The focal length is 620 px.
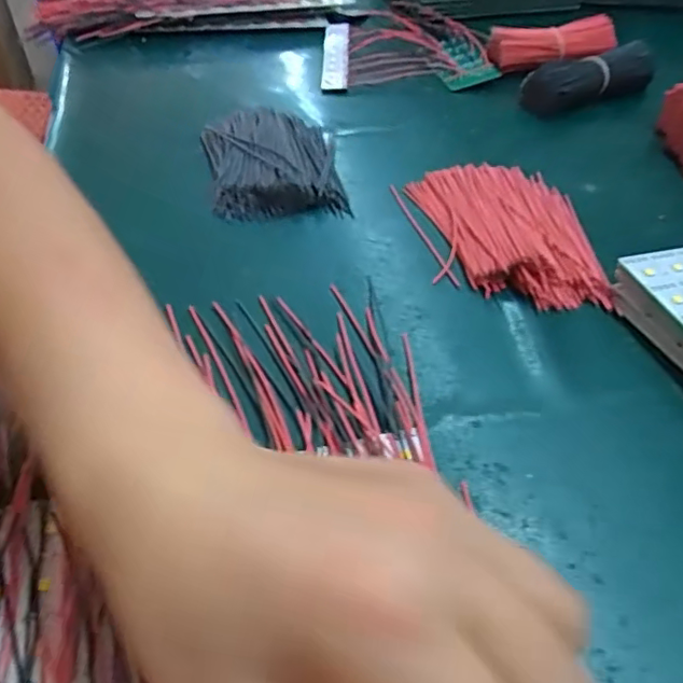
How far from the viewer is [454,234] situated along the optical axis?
0.399 m

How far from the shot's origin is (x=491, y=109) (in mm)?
540

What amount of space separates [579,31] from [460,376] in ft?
1.399

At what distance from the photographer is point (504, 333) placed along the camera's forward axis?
34.5cm

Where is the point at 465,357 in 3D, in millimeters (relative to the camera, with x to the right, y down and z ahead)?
(68, 8, 335)

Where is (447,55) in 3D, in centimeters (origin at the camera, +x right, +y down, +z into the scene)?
(10.3, -27.8, 59.9)

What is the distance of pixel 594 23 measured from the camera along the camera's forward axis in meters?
0.580

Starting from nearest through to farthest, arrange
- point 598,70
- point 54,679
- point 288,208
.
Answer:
point 54,679
point 288,208
point 598,70

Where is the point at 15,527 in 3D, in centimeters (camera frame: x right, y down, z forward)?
(-13.6, 7.7, 25.7)

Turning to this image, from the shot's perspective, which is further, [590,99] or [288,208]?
[590,99]

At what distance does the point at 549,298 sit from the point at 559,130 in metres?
0.221

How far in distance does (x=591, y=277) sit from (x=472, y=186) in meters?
0.108

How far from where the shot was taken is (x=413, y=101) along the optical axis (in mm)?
557

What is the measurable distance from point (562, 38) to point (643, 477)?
17.93 inches

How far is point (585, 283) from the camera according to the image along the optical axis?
0.364 m

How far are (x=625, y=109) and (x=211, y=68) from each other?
38.8 centimetres

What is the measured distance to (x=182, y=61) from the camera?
62.9 centimetres

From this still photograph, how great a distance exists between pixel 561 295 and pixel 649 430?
9.8 centimetres

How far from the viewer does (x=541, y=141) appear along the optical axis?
1.623 feet

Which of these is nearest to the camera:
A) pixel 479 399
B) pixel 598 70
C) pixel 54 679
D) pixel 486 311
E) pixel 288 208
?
pixel 54 679

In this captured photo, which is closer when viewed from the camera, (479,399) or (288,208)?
(479,399)

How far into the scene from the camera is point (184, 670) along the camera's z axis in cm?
13.8

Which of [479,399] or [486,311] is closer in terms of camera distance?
[479,399]
